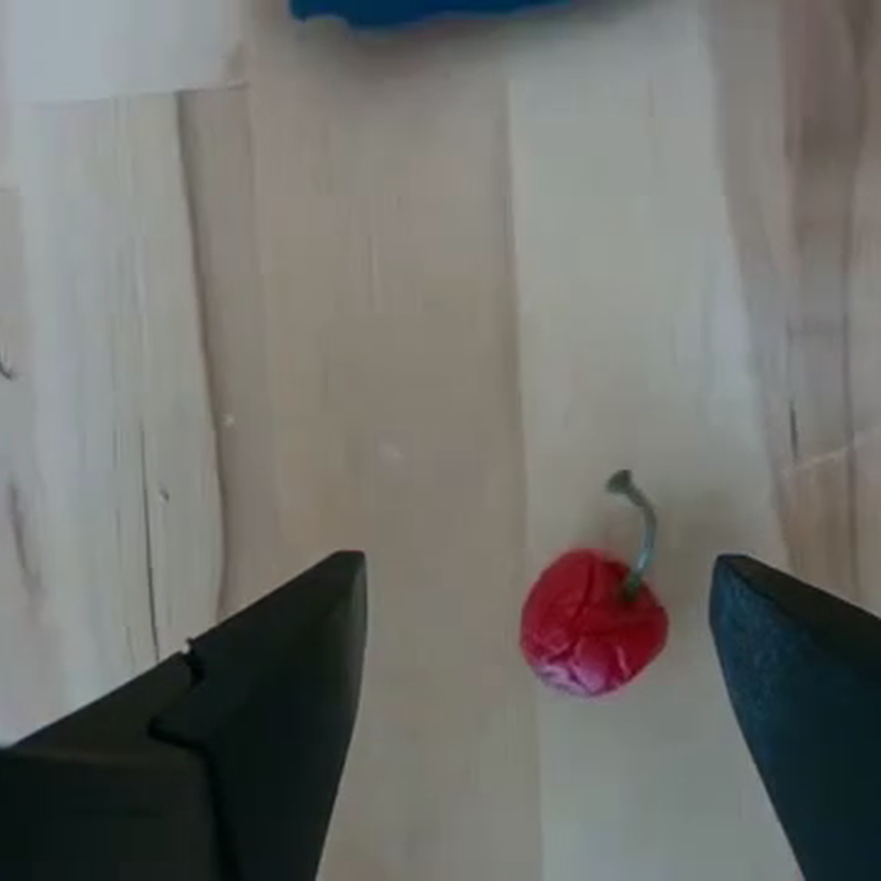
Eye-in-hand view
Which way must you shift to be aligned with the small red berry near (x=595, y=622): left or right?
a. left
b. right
b
